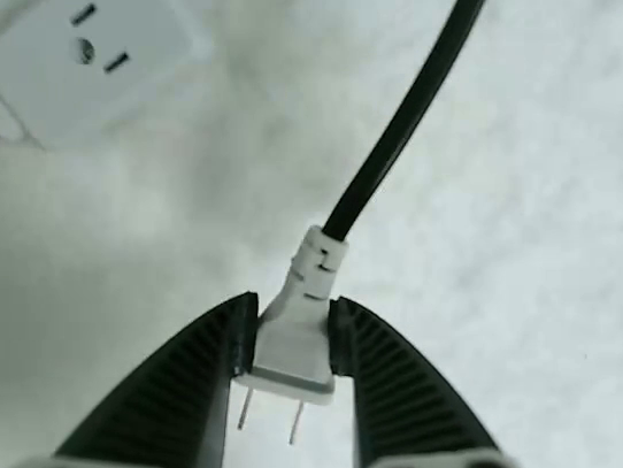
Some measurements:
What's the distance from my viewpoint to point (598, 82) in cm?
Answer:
14.6 cm
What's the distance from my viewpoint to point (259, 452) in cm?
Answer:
17.2 cm
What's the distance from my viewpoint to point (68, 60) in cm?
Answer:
12.4 cm
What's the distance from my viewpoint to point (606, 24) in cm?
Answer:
14.2 cm
